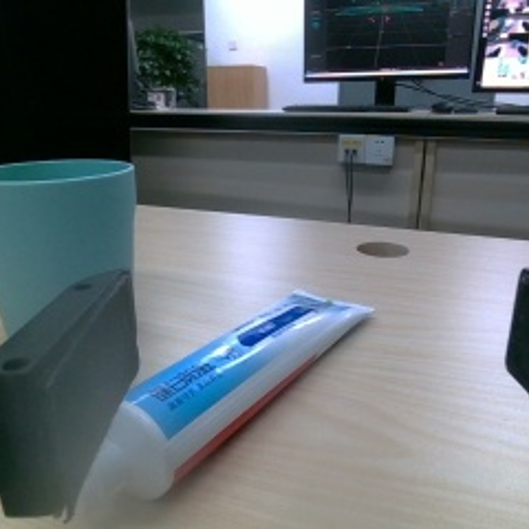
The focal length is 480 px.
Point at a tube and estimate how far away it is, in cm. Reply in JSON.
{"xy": [184, 413], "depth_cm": 17.0}
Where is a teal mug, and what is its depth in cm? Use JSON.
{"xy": [49, 208], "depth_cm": 22.2}
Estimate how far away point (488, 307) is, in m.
0.33
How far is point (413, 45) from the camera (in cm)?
165.1
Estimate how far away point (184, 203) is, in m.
1.75
